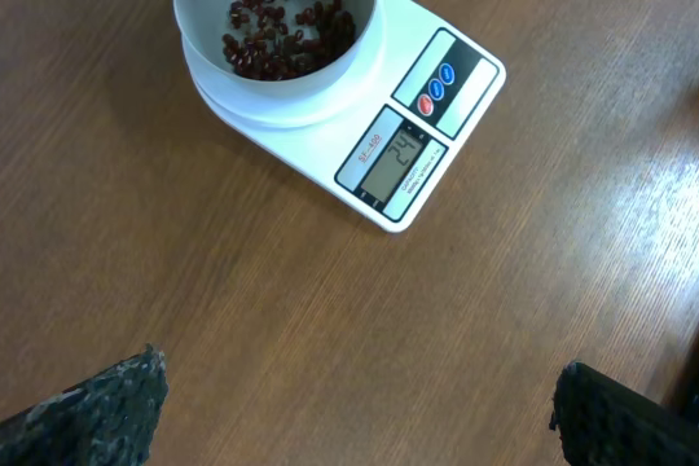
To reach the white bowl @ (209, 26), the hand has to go left.
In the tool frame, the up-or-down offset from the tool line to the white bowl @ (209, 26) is 7.4 centimeters up.
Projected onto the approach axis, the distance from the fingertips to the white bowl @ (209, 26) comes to 23.2 centimeters.
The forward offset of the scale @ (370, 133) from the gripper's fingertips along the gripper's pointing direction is 22.7 centimeters.
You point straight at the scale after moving 0.3 centimeters to the right and 0.5 centimeters up.
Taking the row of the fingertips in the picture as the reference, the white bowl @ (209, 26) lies above it.
